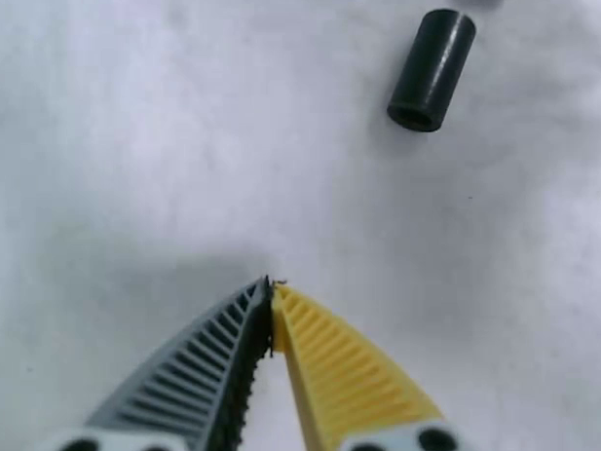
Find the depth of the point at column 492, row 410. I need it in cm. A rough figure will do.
About 13 cm from the camera.

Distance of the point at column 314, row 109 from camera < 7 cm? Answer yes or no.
No

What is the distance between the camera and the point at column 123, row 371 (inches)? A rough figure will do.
About 6 in.

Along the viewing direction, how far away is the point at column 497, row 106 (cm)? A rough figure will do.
It's about 15 cm away.

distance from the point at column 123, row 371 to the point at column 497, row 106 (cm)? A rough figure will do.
Roughly 15 cm in a straight line.

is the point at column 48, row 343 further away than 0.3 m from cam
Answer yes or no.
No

